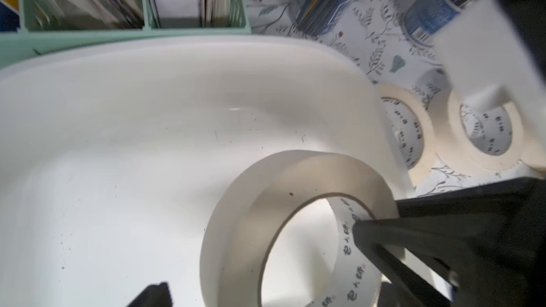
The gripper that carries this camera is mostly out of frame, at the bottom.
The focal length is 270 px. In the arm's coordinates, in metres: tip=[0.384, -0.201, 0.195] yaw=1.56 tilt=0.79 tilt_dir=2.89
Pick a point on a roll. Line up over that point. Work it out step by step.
Roll: pixel (412, 130)
Going straight down, the gripper lands at: (259, 286)
Gap right in the picture ≈ 0.212 m
Gap up in the picture ≈ 0.129 m
Picture right, in the arm's axes = (cos(yaw), sin(yaw)) = (cos(1.56), sin(1.56)) = (0.011, 1.000)
Picture up, in the arm's axes = (-sin(yaw), cos(yaw)) = (-1.000, 0.011)
Move = gap right × picture right + gap up × picture up = 0.212 × (0.011, 1.000) + 0.129 × (-1.000, 0.011) = (-0.127, 0.213) m
Target = tip + move = (0.384, -0.201) + (-0.127, 0.213) = (0.257, 0.012) m
Distance to move = √((-0.127)² + 0.213²) = 0.248 m
Lined up to begin with (within 0.02 m)? 0.248 ≥ 0.02, so no
